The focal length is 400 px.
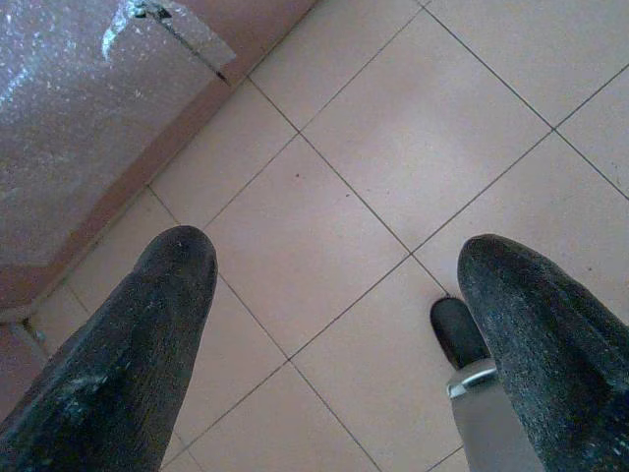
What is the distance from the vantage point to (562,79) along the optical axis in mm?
613

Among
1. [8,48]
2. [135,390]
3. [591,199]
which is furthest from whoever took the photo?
[591,199]

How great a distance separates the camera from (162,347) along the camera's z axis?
69 millimetres

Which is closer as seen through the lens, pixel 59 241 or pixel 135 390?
pixel 135 390

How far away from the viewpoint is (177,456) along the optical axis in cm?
79.3

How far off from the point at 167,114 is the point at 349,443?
0.638 metres

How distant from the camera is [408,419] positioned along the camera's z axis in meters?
0.675

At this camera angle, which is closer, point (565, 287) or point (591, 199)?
point (565, 287)

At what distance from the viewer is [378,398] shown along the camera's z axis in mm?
688

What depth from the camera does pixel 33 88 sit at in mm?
434

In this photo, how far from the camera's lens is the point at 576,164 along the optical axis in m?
0.611

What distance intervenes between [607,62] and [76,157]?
0.799 m

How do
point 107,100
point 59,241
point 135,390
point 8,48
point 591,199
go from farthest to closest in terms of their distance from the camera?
point 59,241, point 591,199, point 107,100, point 8,48, point 135,390

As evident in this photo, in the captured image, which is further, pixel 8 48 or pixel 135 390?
pixel 8 48

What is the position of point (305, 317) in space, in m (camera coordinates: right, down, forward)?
(-0.021, 0.144, 0.718)

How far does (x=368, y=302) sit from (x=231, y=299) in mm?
261

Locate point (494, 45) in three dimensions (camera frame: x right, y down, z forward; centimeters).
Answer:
(28.8, -31.0, 63.4)

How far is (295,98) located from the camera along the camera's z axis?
2.318 feet

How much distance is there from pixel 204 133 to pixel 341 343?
469mm

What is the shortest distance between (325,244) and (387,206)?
0.127 m

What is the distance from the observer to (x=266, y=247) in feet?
2.407

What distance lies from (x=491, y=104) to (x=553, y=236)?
23.2cm

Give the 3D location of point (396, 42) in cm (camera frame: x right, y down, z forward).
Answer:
(13.6, -33.1, 66.7)
